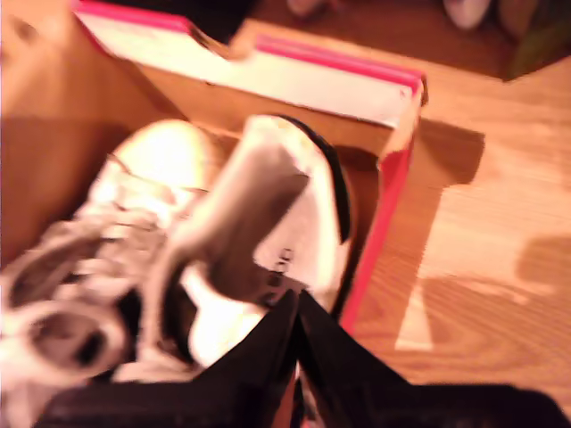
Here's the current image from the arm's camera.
Estimate depth: point [543, 35]. Use a full sentence. Relative to the camera, point [543, 35] sits at a depth of 25.1 centimetres.
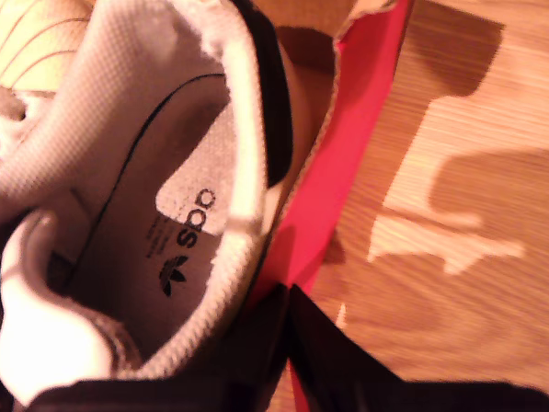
Estimate depth: point [455, 159]. Use a full sentence. Relative to the camera, point [455, 159] sits at a depth of 18.8 centimetres.
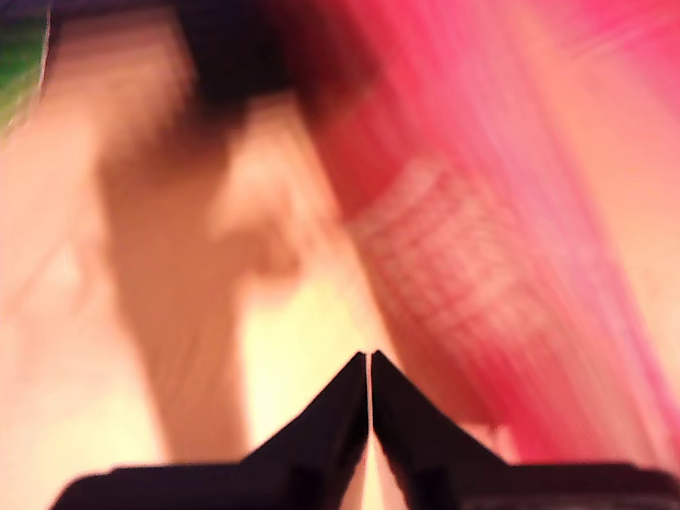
Estimate depth: point [318, 486]. Use a full sentence. Relative to the camera, point [318, 486] sits at a depth of 7.0 centimetres.
